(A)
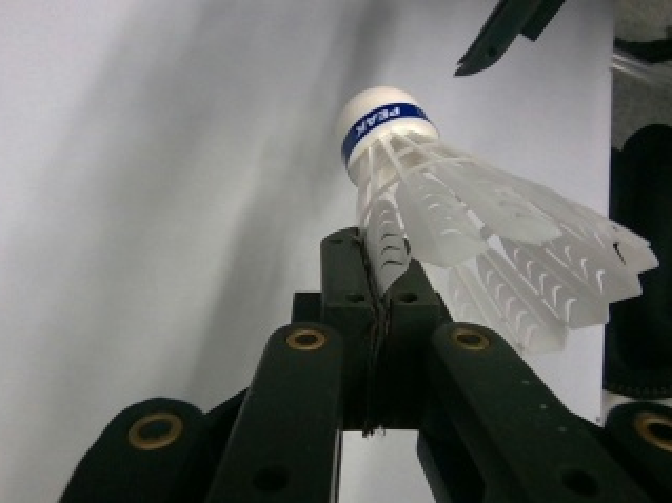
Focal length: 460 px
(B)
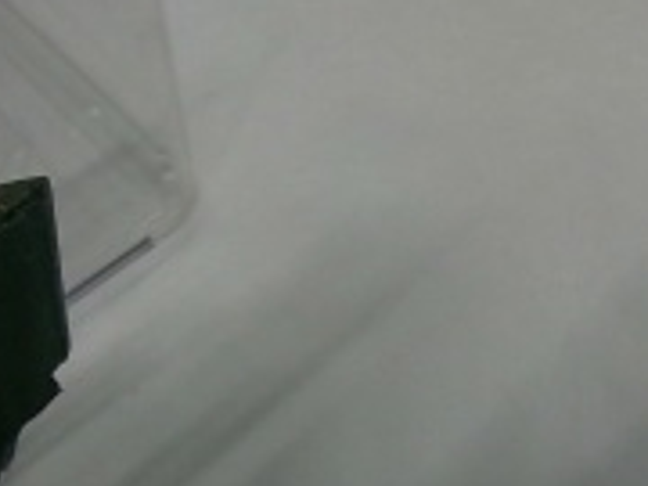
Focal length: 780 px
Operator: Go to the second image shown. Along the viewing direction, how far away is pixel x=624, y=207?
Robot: 0.160 meters.
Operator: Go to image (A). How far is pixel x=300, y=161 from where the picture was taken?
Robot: 0.215 meters.
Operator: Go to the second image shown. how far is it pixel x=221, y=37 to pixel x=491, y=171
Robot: 0.072 meters.
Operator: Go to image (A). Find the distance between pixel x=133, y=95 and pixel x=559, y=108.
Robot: 0.227 meters.
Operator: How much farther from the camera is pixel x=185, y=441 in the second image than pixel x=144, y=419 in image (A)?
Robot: 0.074 meters.
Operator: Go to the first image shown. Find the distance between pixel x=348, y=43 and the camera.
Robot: 0.245 meters.
